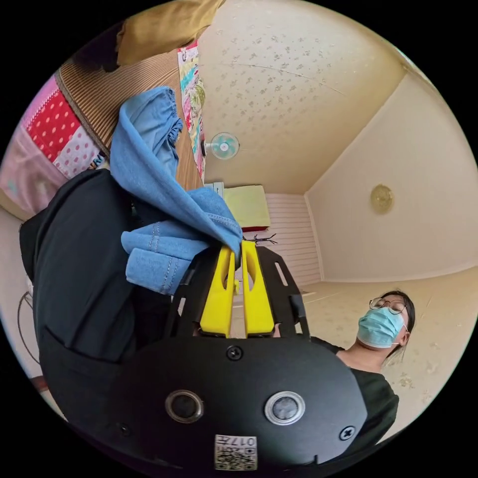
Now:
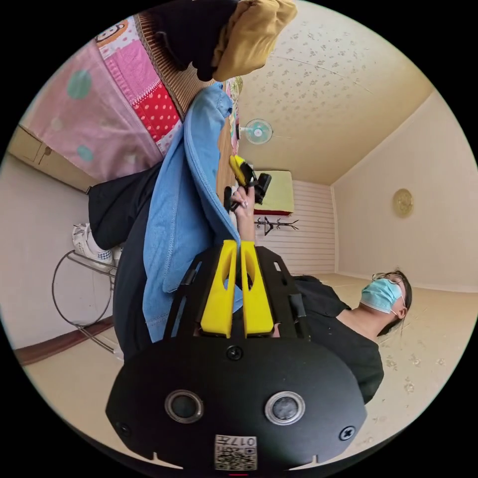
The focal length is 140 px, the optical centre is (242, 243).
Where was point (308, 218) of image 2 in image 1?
[286, 230]
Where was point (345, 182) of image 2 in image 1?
[319, 189]
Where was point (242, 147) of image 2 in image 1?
[209, 164]
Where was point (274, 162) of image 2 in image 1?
[244, 177]
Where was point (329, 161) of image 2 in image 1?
[300, 170]
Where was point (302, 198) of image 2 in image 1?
[277, 211]
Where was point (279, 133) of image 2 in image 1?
[247, 146]
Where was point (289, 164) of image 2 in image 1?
[260, 177]
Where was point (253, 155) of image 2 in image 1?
[222, 172]
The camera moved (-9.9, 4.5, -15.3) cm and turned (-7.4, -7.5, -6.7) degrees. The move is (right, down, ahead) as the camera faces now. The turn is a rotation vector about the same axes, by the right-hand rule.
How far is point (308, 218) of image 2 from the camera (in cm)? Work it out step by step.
In image 1: (286, 230)
Lens distortion: too large to triangulate
Depth ≈ 326.0 cm
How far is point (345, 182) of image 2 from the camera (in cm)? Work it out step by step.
In image 1: (319, 189)
Lens distortion: too large to triangulate
Depth ≈ 272.4 cm
